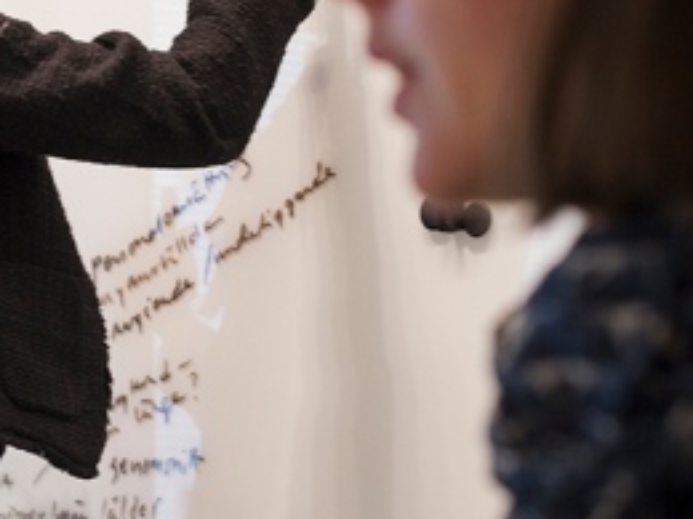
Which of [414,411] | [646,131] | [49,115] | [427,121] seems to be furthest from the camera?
[414,411]

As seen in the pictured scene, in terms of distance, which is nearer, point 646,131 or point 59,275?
point 646,131

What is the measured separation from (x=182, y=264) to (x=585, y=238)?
1.34m

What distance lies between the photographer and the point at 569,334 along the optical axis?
60cm

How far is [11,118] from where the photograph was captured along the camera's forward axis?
1453mm

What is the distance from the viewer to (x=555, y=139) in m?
0.61

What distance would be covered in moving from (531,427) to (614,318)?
5 cm

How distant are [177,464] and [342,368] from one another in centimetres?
24

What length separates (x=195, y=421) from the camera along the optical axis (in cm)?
192

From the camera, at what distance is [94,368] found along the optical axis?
160 centimetres

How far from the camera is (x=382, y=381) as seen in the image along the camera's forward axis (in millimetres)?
1752

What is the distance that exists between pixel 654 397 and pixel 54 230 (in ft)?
3.51

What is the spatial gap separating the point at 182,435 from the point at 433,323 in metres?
0.33

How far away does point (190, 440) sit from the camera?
6.30 feet

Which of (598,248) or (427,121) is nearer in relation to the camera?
(598,248)

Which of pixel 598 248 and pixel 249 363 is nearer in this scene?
pixel 598 248

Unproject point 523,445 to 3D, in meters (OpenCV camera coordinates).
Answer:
(0.06, 0.06, 0.62)

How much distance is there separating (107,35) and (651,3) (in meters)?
0.97

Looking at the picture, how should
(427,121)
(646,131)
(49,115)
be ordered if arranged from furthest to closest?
(49,115)
(427,121)
(646,131)

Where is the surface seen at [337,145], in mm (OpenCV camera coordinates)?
(-9, -106, 1802)

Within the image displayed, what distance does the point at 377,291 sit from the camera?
69.5 inches

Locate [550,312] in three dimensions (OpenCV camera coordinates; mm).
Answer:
(63, 16, 609)

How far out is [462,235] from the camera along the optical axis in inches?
67.1
